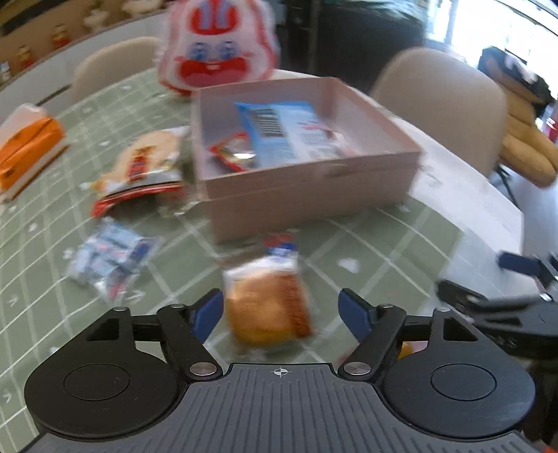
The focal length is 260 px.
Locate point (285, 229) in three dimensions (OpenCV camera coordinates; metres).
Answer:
(0.005, -0.001, 0.228)

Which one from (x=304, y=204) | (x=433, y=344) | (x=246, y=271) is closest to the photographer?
(x=433, y=344)

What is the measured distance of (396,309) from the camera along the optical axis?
92 millimetres

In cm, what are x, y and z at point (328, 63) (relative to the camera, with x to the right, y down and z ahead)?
(44.1, -151.2, 198.7)

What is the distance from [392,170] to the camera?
0.700ft

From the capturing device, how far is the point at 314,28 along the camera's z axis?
1769 mm

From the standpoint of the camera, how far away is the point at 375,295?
0.622ft

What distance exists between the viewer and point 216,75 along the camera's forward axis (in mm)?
377

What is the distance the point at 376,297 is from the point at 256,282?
0.103 m

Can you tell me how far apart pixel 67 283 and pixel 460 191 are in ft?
1.493

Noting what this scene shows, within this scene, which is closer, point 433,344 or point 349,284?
point 433,344

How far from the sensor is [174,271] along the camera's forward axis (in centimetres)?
20.1

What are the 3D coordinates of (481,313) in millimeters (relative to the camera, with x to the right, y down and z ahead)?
(132, 54, 126)

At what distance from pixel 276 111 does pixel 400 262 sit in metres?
0.200

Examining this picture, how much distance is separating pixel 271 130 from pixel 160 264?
164 mm

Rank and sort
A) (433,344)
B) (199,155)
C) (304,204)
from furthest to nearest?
1. (304,204)
2. (199,155)
3. (433,344)

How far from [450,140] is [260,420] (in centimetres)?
71.8

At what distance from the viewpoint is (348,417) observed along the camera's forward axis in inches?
1.70

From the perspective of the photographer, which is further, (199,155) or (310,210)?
(310,210)

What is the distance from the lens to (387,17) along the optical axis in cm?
130.1

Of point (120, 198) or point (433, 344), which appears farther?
point (120, 198)

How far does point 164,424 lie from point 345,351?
5.90 inches

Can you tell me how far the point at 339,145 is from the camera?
31.9cm
